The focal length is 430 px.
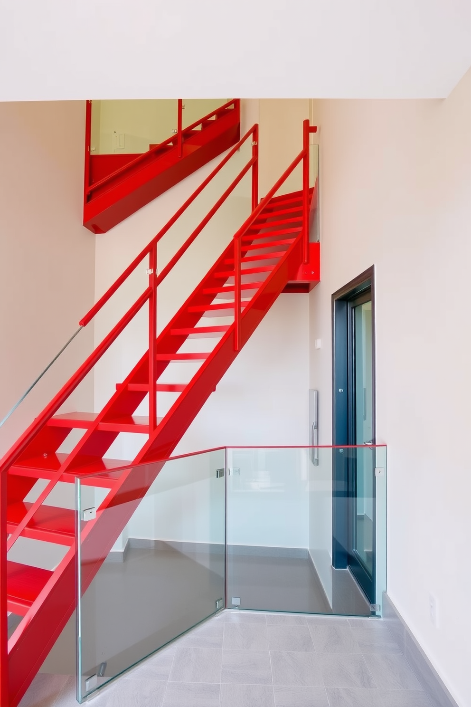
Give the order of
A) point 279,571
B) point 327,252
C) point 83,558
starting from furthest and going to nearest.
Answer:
point 327,252 > point 279,571 > point 83,558

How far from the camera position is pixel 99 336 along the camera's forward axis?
4422 millimetres

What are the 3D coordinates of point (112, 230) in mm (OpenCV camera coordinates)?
(-1301, -1296, 4496)

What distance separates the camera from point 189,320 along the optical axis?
3.39 meters

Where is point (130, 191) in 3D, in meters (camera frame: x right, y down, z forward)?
(-1.04, -1.60, 4.21)

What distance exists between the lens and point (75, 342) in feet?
13.2

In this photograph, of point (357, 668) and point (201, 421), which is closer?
point (357, 668)

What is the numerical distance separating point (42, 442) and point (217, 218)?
2.93m

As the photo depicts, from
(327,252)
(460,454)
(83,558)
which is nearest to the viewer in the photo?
(460,454)

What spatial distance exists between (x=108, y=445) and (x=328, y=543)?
1562 millimetres

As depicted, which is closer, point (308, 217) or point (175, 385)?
point (175, 385)

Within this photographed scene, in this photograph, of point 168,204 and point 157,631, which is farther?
point 168,204

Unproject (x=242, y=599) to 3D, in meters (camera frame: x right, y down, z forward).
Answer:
(0.04, 1.55, 2.68)

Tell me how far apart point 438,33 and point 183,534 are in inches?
101

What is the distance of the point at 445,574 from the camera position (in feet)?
5.79

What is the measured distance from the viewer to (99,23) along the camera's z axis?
1.45m

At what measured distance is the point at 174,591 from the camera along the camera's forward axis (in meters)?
2.40

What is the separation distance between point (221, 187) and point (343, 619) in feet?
13.2

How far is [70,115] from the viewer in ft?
12.8

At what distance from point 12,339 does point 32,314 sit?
1.06 ft

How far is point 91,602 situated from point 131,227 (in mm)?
3541

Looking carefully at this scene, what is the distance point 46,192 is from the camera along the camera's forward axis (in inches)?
138

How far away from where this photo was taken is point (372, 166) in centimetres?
267
